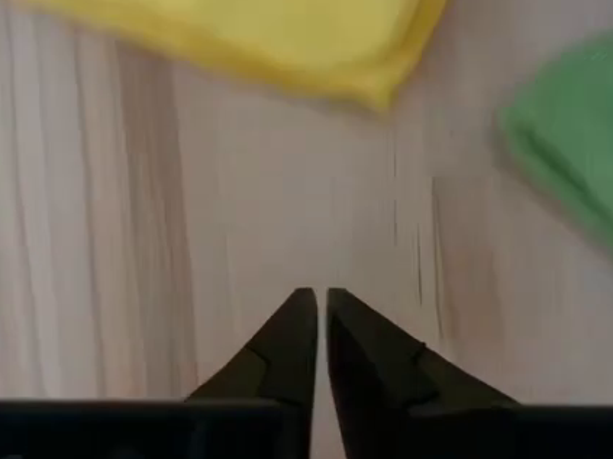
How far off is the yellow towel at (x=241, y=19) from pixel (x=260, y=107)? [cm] ~3.9 cm.
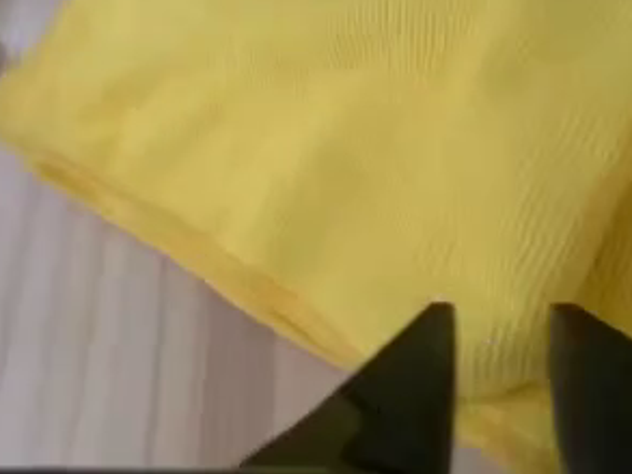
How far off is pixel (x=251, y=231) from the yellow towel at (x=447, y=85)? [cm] ~6.6 cm.
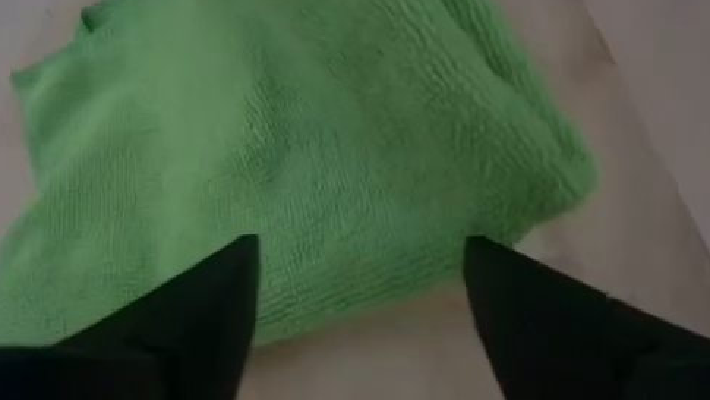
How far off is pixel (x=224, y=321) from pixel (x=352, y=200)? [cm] ~6.8 cm.
